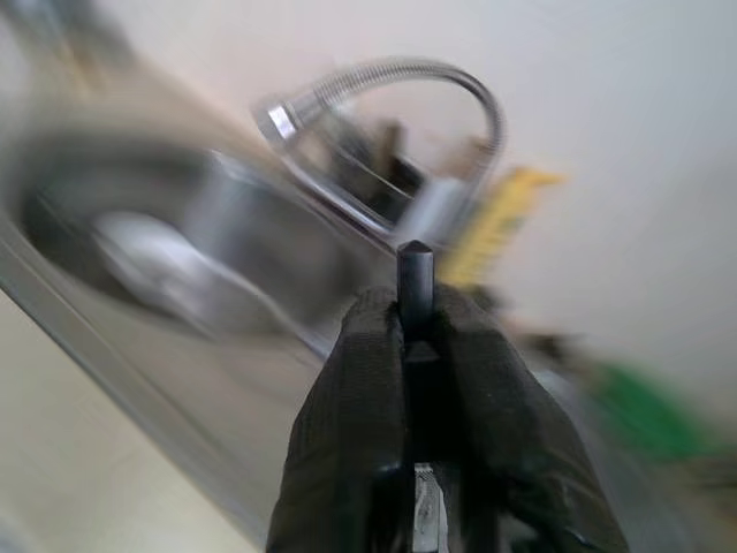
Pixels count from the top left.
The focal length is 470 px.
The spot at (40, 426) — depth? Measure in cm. It's roughly 23.7 cm from the lens.
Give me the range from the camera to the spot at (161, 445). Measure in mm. It's roughly 262 mm from the lens.
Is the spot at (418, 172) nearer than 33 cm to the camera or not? no
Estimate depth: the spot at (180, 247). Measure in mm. Depth: 632 mm.
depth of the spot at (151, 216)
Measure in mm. The camera is 632 mm from the spot at (151, 216).
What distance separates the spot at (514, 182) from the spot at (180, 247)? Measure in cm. My estimate is 44.9 cm.
